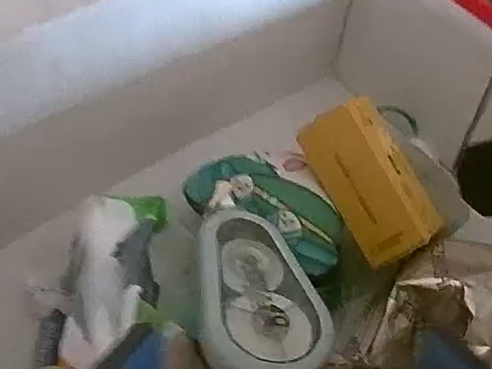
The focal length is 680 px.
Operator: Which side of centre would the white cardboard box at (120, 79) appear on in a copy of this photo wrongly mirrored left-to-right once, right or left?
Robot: right
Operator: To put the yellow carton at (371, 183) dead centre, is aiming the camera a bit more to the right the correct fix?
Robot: yes
